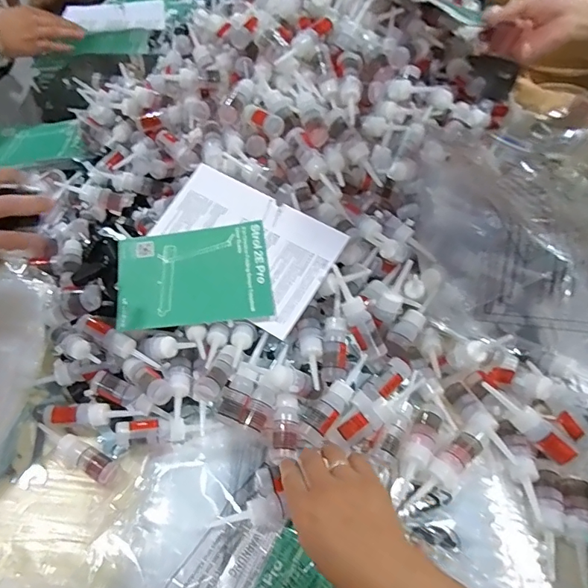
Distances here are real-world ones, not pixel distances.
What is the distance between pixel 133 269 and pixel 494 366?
1.416ft

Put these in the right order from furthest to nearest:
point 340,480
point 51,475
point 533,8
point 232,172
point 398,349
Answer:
1. point 533,8
2. point 232,172
3. point 398,349
4. point 51,475
5. point 340,480

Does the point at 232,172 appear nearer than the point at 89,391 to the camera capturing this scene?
No

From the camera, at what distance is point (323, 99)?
651mm

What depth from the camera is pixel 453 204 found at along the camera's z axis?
63.3 centimetres

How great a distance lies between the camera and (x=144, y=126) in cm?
70.7

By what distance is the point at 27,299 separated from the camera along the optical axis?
1.732ft

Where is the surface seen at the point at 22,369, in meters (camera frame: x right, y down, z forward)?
(-0.319, 0.088, 0.491)

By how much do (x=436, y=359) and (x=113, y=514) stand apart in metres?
0.39

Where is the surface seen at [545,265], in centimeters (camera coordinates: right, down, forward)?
(26.7, -2.5, 55.5)

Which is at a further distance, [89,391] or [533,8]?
[533,8]

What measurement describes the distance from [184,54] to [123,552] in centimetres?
70.6

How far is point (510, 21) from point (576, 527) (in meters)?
0.62

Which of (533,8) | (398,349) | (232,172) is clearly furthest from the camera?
(533,8)

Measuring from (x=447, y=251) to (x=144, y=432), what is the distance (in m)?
0.42

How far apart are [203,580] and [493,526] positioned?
0.908 feet

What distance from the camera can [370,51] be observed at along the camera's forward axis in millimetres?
698

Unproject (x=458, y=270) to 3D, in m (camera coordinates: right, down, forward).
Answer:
(0.194, -0.023, 0.602)

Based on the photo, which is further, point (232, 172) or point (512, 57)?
point (512, 57)

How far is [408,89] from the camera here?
0.66 meters

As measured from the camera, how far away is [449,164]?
2.255 ft

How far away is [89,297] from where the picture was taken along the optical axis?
1.726ft

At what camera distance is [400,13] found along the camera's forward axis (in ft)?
2.39
